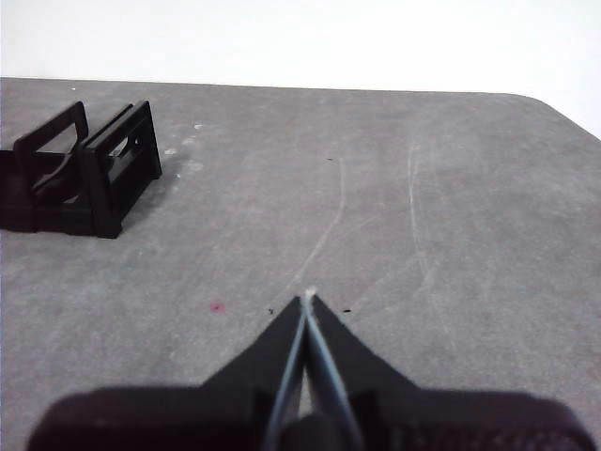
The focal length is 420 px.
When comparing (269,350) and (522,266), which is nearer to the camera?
(269,350)

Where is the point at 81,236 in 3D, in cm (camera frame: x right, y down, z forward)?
(-18.3, 1.0, 34.4)

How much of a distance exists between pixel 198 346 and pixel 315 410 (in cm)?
16.8

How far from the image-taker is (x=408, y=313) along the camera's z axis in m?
0.288

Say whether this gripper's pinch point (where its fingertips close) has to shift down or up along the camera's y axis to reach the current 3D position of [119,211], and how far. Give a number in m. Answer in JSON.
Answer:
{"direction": "up", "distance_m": 0.036}

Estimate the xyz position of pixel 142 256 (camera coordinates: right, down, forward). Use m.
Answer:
(-0.127, 0.025, 0.327)

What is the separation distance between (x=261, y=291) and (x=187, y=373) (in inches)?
3.05

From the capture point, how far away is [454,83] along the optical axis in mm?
705

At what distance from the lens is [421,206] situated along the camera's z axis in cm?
40.5

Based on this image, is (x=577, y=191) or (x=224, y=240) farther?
(x=577, y=191)

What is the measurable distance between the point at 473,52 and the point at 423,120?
0.598 ft

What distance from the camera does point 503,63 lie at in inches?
27.08

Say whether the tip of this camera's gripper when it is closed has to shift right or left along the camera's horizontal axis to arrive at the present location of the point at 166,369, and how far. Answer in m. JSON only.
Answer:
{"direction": "left", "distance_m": 0.081}

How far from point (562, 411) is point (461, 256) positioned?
0.299 metres

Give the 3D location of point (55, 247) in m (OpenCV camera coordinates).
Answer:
(-0.196, 0.018, 0.331)

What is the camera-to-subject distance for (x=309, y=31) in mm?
661

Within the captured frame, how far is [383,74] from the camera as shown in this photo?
697mm

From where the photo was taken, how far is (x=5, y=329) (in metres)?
0.262

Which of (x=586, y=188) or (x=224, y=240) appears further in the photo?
(x=586, y=188)

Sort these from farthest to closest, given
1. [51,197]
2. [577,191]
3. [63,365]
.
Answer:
[577,191] → [51,197] → [63,365]

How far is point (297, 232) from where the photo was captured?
14.23 inches

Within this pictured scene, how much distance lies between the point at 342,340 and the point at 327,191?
1.086 feet

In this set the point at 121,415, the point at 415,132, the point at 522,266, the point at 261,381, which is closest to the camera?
the point at 121,415

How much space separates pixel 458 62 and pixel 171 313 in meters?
0.617

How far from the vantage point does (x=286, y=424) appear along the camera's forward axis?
0.298ft

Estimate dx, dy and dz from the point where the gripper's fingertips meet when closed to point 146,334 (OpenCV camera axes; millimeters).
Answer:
(-100, 42, 131)

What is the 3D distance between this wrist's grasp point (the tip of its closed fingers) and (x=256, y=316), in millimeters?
154
